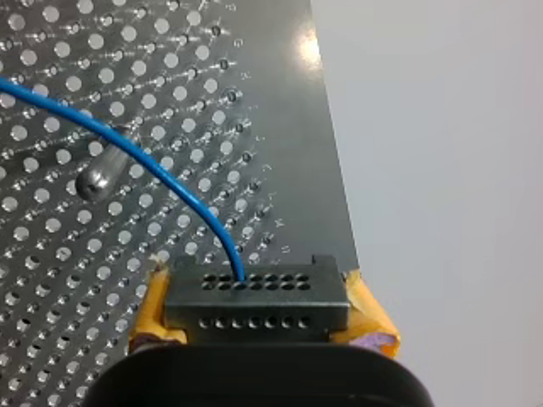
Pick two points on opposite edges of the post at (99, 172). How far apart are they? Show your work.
True span ≈ 1.1 cm
Edge pixels: (88, 164), (114, 183)
Span in pixels = √((114 − 88)² + (183 − 164)²) = 32 px
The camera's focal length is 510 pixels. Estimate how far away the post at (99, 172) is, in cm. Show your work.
Distance = focal length × true span / span in pixels = 510 × 1.1 / 32 = 17.5 cm
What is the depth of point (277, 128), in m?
0.334
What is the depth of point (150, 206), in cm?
33.4
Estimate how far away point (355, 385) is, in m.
0.080
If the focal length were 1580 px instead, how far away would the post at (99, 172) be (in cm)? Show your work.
Distance = focal length × true span / span in pixels = 1580 × 1.1 / 32 = 54.3 cm
